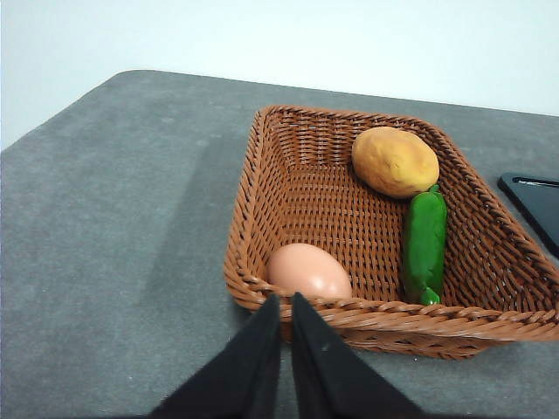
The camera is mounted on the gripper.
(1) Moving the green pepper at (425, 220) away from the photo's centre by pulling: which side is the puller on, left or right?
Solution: Right.
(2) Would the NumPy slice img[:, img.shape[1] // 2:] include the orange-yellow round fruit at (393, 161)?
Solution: Yes.
